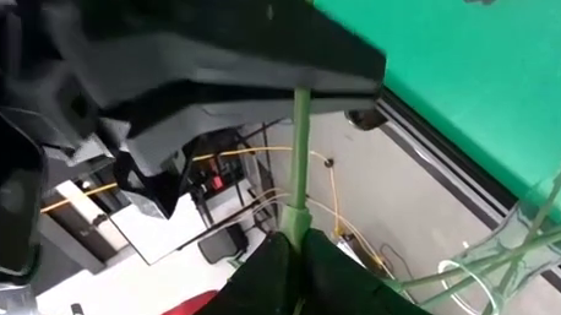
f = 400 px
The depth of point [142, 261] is 20.1 ft.
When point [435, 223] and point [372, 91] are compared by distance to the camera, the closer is point [372, 91].
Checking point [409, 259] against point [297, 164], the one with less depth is point [297, 164].
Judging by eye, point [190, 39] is 0.3 ft from the camera.
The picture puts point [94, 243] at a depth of 19.1 ft.
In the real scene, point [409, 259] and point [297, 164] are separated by 9.7 ft, point to point.
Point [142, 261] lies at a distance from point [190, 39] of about 21.7 ft.
